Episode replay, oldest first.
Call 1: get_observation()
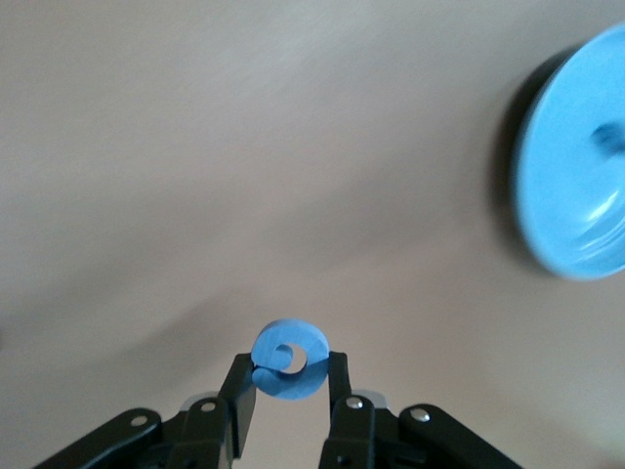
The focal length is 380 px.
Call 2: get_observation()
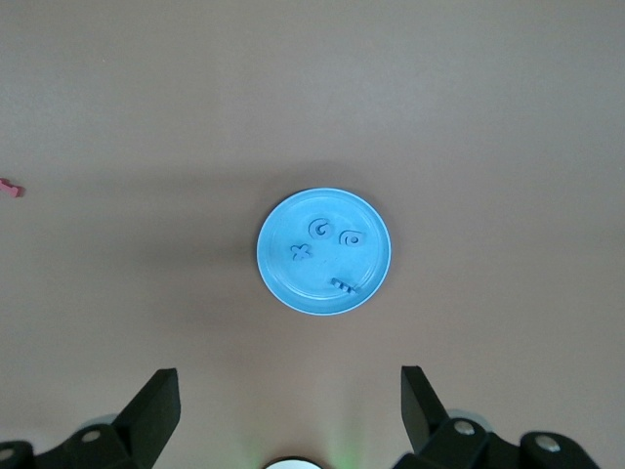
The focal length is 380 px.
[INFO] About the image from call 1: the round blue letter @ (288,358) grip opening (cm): 3.1
